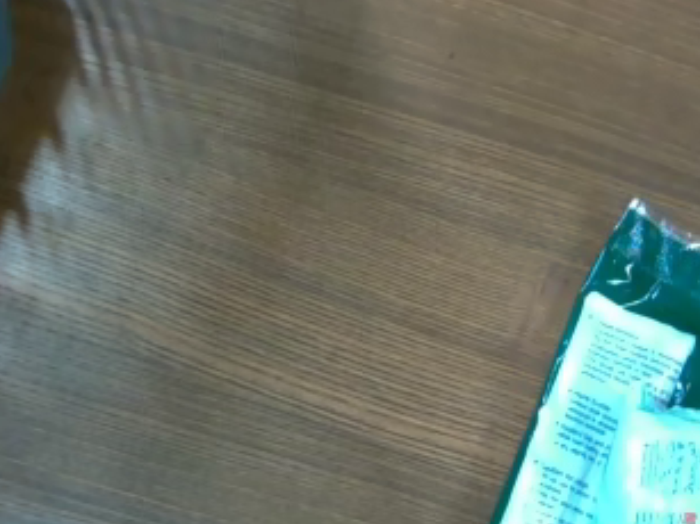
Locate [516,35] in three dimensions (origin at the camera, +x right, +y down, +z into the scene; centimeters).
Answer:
(7.9, -10.7, 34.6)

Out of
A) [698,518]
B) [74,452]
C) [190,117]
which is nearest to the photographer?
[698,518]

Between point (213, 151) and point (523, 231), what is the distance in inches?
5.64

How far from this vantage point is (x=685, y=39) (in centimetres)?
35.3

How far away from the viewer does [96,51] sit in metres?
0.33

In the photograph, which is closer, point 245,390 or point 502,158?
point 245,390

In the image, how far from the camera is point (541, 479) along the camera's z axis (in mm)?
304

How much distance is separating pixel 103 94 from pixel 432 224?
156mm

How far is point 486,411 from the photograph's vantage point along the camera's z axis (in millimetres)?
323

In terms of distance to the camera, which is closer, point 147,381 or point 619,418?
point 619,418

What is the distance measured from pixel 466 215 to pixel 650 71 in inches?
4.57

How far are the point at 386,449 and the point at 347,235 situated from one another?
9.4cm

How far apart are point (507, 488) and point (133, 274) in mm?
182

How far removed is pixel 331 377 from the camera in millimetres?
320

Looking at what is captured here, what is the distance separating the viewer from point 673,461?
28.1cm

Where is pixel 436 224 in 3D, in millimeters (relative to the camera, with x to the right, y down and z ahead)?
(39, -17, 332)

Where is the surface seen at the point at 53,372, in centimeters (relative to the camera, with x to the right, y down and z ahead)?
(-12.3, 4.6, 31.1)

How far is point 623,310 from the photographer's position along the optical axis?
322mm

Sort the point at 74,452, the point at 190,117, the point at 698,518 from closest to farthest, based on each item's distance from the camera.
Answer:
the point at 698,518
the point at 74,452
the point at 190,117

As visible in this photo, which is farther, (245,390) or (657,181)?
(657,181)

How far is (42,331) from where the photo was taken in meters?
0.31

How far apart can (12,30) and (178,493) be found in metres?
0.21

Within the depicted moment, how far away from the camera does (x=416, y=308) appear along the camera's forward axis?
12.84 inches
